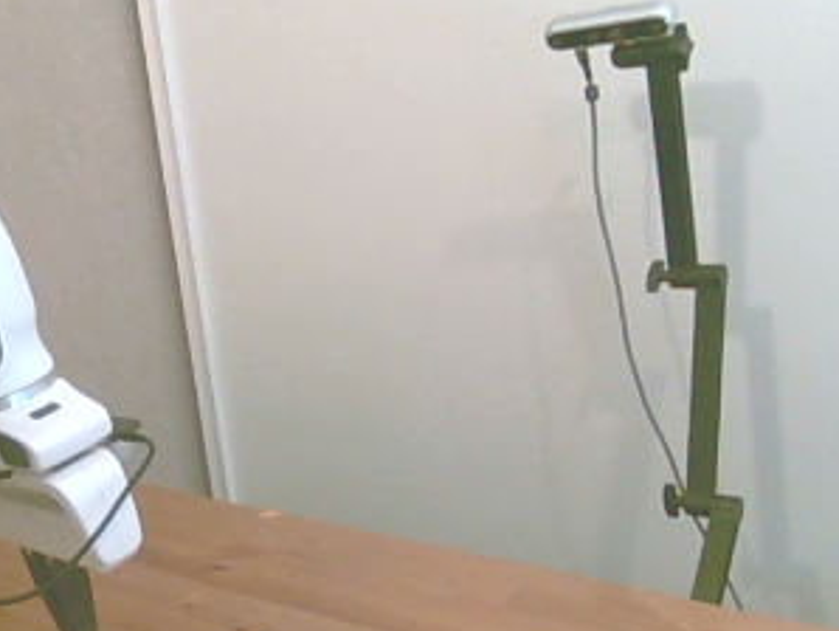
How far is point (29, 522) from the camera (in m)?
0.79
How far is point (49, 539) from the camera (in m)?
0.78
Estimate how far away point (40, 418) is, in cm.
74.0
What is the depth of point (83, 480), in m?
0.73
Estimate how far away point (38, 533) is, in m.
0.79
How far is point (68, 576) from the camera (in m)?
0.81
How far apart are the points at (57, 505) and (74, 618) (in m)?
0.11
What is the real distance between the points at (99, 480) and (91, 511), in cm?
2.1
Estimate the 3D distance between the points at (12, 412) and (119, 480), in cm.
8.5
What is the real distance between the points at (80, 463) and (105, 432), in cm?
2.7
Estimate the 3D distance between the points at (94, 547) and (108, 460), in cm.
5.7
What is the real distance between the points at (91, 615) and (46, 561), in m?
0.06
